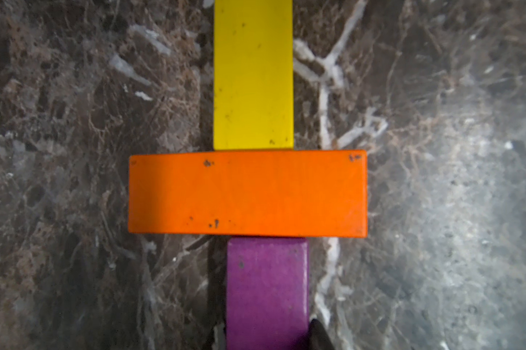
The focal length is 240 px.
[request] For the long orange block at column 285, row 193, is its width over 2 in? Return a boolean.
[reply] False
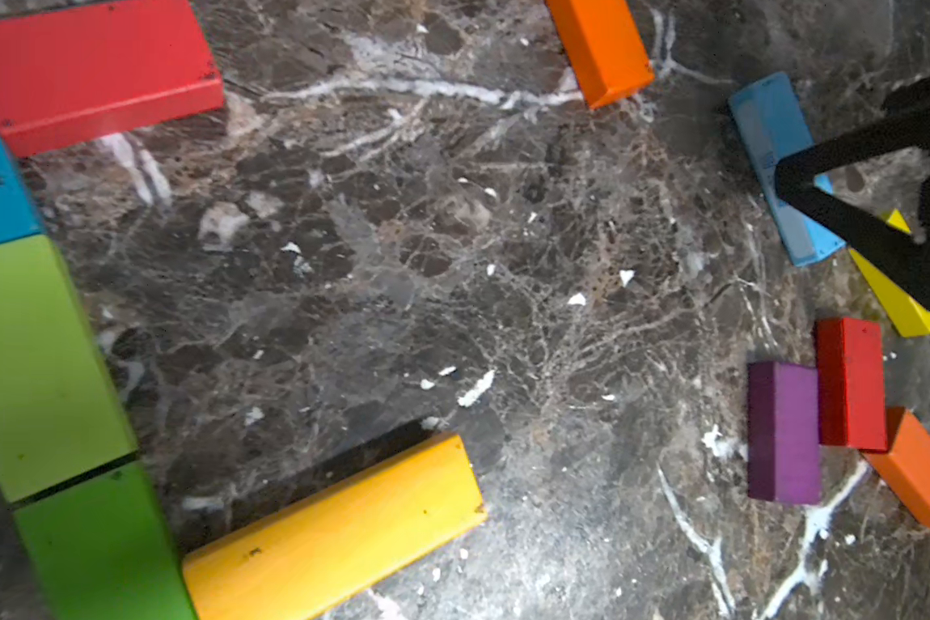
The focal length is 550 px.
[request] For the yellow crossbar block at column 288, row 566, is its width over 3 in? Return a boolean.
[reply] False
